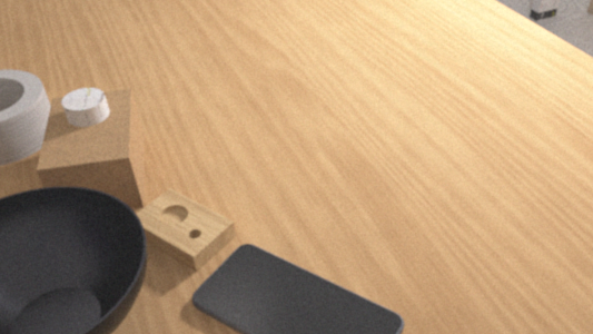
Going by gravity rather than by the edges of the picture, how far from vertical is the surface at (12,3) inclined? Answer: 90 deg
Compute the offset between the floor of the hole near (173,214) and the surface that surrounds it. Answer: 0.005 m
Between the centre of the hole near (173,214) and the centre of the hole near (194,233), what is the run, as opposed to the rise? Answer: 0.032 m
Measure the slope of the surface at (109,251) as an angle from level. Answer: 48 deg
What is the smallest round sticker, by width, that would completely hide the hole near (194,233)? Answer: 0.011 m
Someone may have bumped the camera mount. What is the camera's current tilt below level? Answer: 39 deg
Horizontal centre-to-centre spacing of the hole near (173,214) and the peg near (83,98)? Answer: 0.132 m
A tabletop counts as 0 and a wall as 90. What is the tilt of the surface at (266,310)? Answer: 0 deg
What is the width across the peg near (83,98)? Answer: 0.038 m
